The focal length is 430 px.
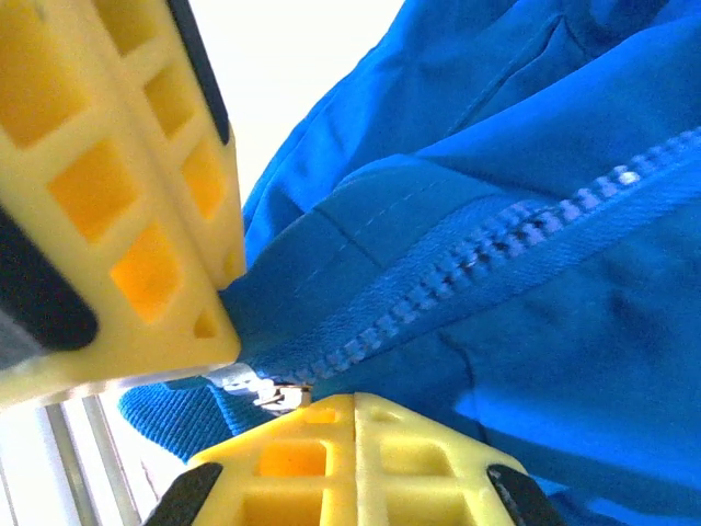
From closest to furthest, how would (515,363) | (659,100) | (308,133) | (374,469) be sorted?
(374,469)
(515,363)
(659,100)
(308,133)

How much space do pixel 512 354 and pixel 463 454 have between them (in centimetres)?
2.8

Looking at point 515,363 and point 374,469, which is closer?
point 374,469

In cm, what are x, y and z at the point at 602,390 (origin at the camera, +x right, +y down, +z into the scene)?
(5.1, 2.6, 8.6)

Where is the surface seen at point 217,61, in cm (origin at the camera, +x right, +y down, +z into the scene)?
(-5.9, -9.0, 19.2)

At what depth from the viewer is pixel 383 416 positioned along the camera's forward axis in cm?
8.0

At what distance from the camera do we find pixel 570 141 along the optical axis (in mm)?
116

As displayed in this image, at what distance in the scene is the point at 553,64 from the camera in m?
0.150

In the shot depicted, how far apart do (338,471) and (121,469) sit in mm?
144

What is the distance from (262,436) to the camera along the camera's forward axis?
0.235 feet

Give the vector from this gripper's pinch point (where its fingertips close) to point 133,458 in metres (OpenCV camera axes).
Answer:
(-0.084, 0.042, 0.071)

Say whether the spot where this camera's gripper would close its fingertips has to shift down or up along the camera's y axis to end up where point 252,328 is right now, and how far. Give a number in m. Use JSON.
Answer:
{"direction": "up", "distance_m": 0.022}

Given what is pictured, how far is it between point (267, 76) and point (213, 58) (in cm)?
2.8

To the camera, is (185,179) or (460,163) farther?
(460,163)

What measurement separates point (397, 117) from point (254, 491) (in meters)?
0.124

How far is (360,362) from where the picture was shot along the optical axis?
0.272 ft

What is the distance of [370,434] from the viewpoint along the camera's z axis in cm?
7.2

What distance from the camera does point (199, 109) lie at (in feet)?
0.225

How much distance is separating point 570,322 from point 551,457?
0.027m

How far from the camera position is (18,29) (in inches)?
1.57

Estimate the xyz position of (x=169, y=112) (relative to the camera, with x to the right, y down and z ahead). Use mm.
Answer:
(-27, -23, 65)

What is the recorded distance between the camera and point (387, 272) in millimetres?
78

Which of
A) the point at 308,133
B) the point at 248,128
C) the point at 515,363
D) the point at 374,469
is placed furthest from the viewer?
the point at 248,128

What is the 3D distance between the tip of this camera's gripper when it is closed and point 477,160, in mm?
75

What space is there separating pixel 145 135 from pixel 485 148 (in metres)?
0.093

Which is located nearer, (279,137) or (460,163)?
(460,163)

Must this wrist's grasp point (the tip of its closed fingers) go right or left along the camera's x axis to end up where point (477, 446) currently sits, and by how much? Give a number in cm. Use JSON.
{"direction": "right", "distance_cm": 1.9}
